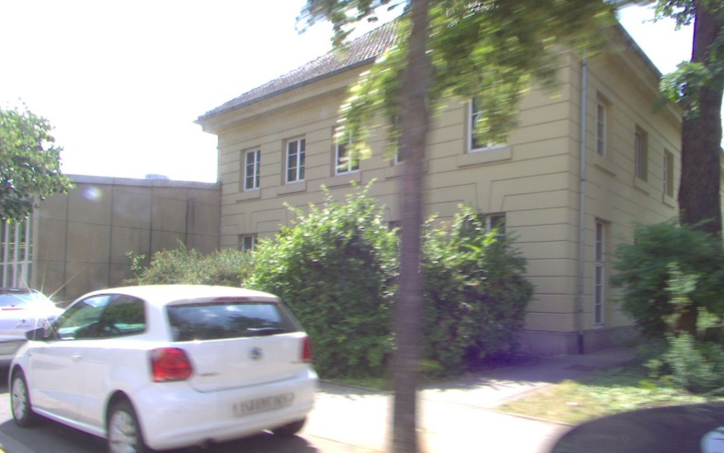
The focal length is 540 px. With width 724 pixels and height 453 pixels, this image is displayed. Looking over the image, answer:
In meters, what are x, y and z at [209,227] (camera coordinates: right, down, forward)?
(-5.85, 0.07, 21.84)

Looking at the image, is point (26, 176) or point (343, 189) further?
point (343, 189)

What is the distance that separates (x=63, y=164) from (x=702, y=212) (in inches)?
667

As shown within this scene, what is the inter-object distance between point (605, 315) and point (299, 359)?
1158 cm

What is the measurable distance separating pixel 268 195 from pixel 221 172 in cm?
335

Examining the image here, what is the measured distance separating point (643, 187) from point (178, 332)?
51.1ft

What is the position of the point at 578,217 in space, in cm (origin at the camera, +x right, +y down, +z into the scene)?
(512, -21, 1228)

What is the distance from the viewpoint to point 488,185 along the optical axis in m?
13.5

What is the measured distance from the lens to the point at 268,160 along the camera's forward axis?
66.6 feet

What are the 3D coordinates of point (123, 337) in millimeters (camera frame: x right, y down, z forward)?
(-1965, 893, 4684)

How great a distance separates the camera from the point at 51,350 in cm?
545

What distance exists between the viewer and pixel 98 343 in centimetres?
484

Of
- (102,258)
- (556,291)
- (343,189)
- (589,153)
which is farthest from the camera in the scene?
(102,258)

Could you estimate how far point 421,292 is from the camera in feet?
11.5

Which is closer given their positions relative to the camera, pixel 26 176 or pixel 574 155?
pixel 574 155

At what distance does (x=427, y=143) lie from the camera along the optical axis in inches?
139

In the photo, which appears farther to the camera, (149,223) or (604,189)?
(149,223)

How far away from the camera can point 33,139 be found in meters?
14.5

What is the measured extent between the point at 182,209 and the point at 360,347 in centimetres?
1457

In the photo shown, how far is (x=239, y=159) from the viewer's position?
2167 cm

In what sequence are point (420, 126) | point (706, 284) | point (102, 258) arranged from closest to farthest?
point (420, 126) < point (706, 284) < point (102, 258)

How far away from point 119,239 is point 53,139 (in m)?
4.97

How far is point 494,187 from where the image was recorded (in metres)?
13.3
